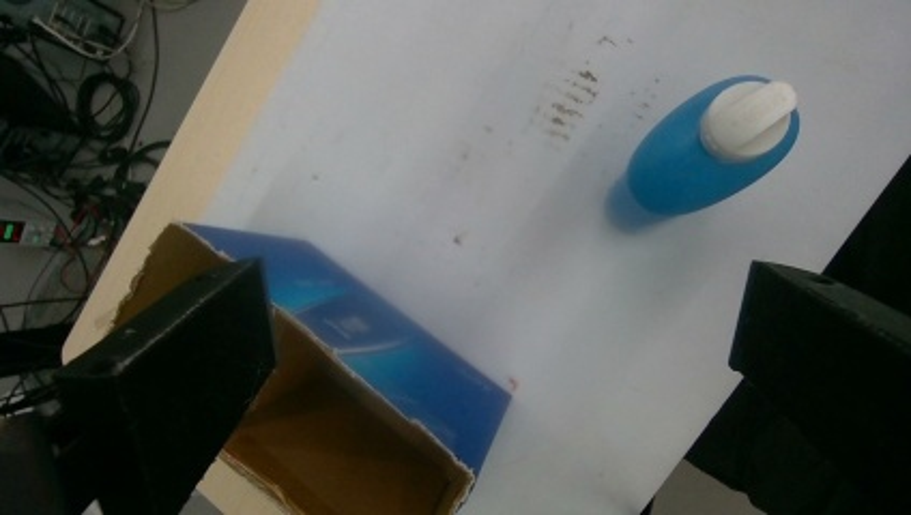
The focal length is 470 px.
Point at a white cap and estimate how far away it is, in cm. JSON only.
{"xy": [744, 125], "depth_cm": 19.8}
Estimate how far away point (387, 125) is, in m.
0.440
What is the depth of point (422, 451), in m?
0.424
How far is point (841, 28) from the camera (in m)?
0.357
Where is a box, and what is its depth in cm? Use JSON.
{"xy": [362, 438], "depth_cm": 41.1}
